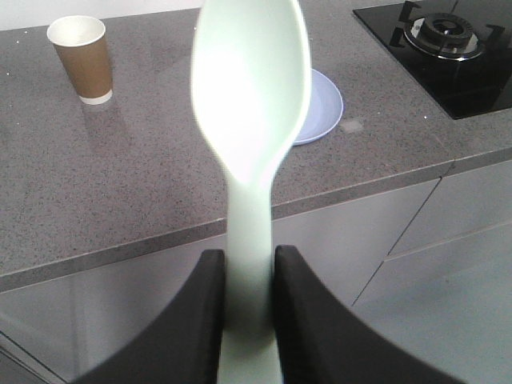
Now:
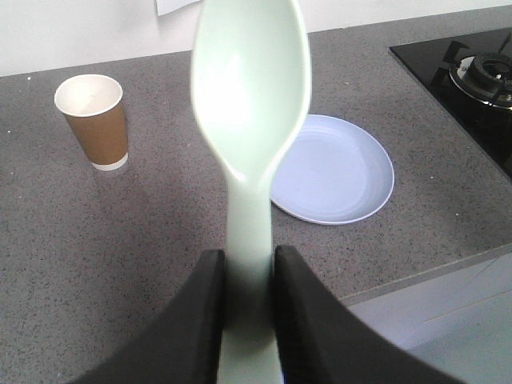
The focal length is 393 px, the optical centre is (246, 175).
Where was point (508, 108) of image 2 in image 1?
[456, 59]
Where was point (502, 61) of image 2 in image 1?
[450, 19]
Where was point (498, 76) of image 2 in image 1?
[446, 31]
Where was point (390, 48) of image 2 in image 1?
[353, 11]
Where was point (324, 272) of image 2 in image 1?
[278, 182]
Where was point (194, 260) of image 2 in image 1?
[167, 172]
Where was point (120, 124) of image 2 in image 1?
[104, 59]
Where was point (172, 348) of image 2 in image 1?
on the gripper
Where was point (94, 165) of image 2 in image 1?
[82, 99]
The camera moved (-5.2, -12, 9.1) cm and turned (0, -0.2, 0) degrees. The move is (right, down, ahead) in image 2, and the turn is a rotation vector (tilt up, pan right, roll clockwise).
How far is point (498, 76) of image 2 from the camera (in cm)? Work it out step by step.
In image 1: (446, 31)
Lens distortion: small
With the camera's turn undone = (446, 31) rotated by (0, 0.2, 0) degrees = (448, 31)
Disparity in x = 448 - 498 = -50 px
Pixels from centre = 448 - 246 = 202 px
Depth = (focal length × move right - pixels from centre × move ahead) / disparity = (393 × (-5.2) - 202 × 9.1) / (-50) = (-2043.6 - 1838.2) / (-50) = -3881.8 / (-50) = 77.6 cm
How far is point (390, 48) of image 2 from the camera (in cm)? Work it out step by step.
In image 1: (353, 11)
Lens distortion: small
With the camera's turn undone = (353, 11) rotated by (0, 0.2, 0) degrees = (354, 11)
Disparity in y = 11 - 48 = -37 px
Pixels from centre = 11 - 175 = -164 px
Depth = (focal length × move down - pixels from centre × move ahead) / disparity = (393 × (-12) - (-164) × 9.1) / (-37) = (-4716 - (-1492.4)) / (-37) = -3223.6 / (-37) = 87.1 cm
